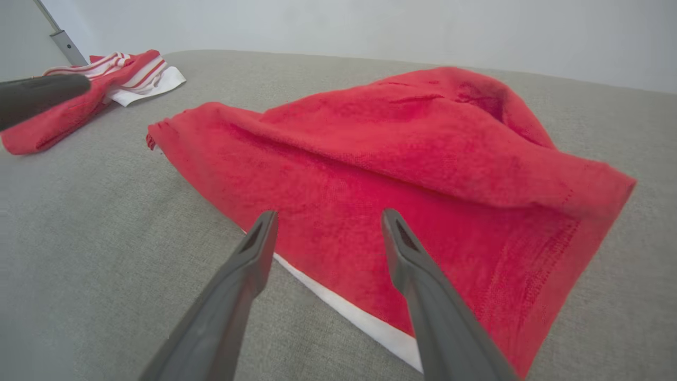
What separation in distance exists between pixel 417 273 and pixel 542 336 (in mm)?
103

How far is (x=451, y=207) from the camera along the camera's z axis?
158 mm

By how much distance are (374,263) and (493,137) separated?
0.098 meters

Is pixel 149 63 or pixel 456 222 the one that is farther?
pixel 149 63

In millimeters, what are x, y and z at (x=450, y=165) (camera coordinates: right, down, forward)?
(62, -25, 144)

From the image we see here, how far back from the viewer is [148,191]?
235 mm

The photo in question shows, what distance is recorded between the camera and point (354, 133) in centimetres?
17.7

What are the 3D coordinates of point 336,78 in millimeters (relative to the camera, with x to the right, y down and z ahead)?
(-3, -169, 329)

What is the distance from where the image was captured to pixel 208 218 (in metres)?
0.207

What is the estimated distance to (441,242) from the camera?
156 millimetres

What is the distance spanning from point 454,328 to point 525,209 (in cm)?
11.3

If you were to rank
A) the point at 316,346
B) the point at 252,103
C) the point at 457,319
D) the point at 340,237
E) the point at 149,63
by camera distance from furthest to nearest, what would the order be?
1. the point at 149,63
2. the point at 252,103
3. the point at 340,237
4. the point at 316,346
5. the point at 457,319

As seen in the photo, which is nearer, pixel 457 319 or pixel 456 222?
pixel 457 319

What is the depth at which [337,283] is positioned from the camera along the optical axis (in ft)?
0.540

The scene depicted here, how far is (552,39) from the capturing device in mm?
404

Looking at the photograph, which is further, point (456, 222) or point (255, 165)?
point (255, 165)

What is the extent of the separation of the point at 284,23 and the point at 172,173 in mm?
500

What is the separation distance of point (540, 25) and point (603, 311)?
479 mm

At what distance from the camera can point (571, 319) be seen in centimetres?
13.5

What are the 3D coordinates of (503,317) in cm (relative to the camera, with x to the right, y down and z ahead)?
(8.7, 5.7, 13.4)

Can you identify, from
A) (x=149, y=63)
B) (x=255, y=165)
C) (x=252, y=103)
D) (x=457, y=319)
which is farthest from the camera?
(x=149, y=63)

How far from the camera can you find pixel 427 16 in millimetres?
456

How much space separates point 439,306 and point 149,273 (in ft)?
0.686
